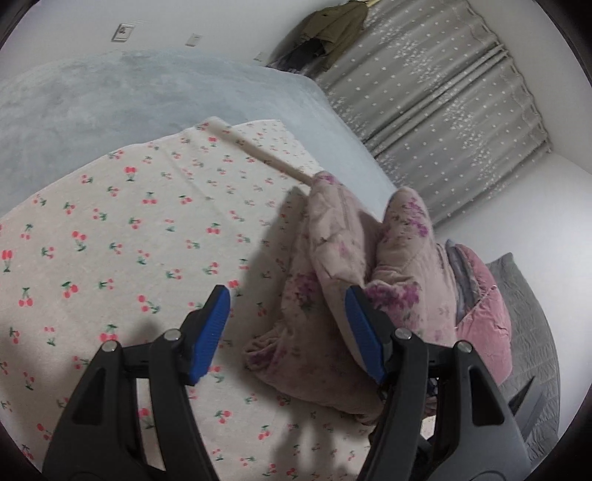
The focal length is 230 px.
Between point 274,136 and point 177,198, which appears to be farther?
point 274,136

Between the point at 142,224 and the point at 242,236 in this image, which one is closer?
the point at 142,224

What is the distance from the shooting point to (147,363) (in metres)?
0.06

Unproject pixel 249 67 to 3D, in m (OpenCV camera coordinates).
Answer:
(-0.120, -0.535, 0.574)

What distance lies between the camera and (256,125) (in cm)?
37.6

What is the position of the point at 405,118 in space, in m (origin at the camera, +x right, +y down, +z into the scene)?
(1.149, -1.145, 1.805)

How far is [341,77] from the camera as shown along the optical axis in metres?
1.80

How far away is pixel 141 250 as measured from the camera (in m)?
0.14

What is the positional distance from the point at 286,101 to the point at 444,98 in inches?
79.13

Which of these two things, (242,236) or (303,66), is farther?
(303,66)

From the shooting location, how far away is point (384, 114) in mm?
1872

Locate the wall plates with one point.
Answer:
(124,32)

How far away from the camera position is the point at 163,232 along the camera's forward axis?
0.16 metres

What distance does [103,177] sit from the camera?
0.14 meters

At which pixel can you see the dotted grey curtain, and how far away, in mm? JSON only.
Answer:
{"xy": [444, 122], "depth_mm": 1673}

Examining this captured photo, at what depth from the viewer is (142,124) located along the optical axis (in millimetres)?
194

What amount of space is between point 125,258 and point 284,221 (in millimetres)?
192

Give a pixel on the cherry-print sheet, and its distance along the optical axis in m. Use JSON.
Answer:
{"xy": [111, 229], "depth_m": 0.130}

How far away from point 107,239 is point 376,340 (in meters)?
0.17

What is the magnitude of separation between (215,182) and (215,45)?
59.63 inches
